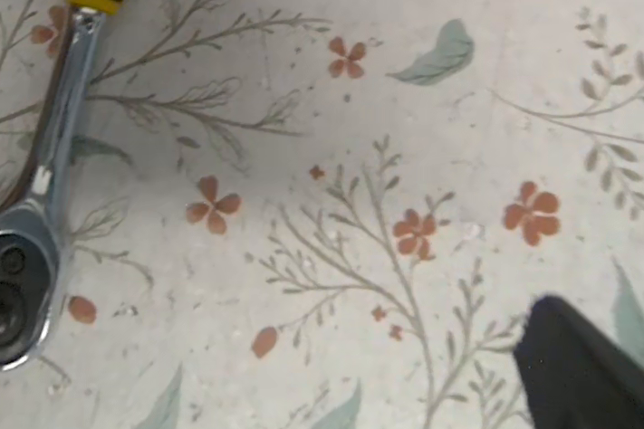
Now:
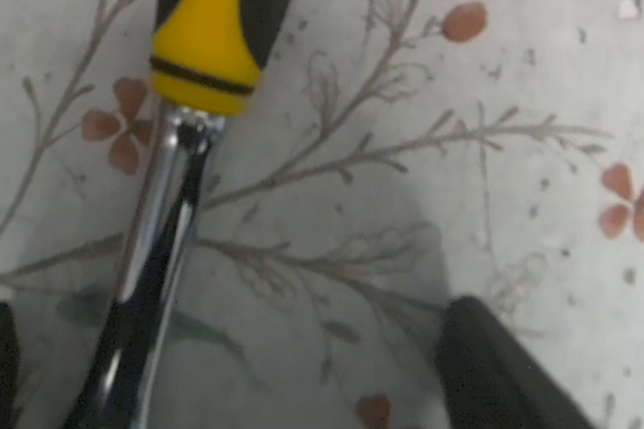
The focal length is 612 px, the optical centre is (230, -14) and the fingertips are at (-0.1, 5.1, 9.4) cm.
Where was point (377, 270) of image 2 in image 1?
[206, 105]
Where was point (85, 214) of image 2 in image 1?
[33, 85]
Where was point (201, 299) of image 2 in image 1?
[105, 130]
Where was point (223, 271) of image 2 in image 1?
[117, 113]
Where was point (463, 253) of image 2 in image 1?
[255, 92]
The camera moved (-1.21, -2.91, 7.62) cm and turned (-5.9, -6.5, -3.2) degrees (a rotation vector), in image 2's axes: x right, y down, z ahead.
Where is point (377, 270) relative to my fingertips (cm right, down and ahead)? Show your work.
Match in image 1: (206, 105)
Lens distortion: small
With the camera's turn undone = (206, 105) rotated by (5.9, 6.5, 3.2) degrees = (271, 41)
Shift in y = 41 - 270 = -229 px
Pixels from centre = 41 - (-14) = 55 px
Depth = (focal length * move down - pixels from centre * move ahead) / shift = (612 * (-2.91) - 55 * 7.62) / (-229) = (-1780.92 - 419.1) / (-229) = -2200.02 / (-229) = 9.6 cm
Right of the camera ~ 2.3 cm
Down from the camera ~ 4.2 cm
Offset = (right, down, depth) - fingertips = (2.3, 4.2, 9.6) - (-0.1, 5.1, 9.4) = (2.4, -0.9, 0.2) cm
Between the fingers? maybe
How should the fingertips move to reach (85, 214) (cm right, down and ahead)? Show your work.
Match in image 1: (33, 85)
Lens distortion: small
With the camera's turn undone = (33, 85) rotated by (5.9, 6.5, 3.2) degrees = (106, 10)
Shift in y = 10 - 214 = -204 px
Pixels from centre = 10 - (-14) = 24 px
Depth = (focal length * move down - pixels from centre * move ahead) / shift = (612 * (-2.91) - 24 * 7.62) / (-204) = (-1780.92 - 182.88) / (-204) = -1963.8 / (-204) = 9.6 cm
Right of the camera ~ -2.3 cm
Down from the camera ~ 3.4 cm
Offset = (right, down, depth) - fingertips = (-2.3, 3.4, 9.6) - (-0.1, 5.1, 9.4) = (-2.2, -1.7, 0.2) cm
Between the fingers? maybe
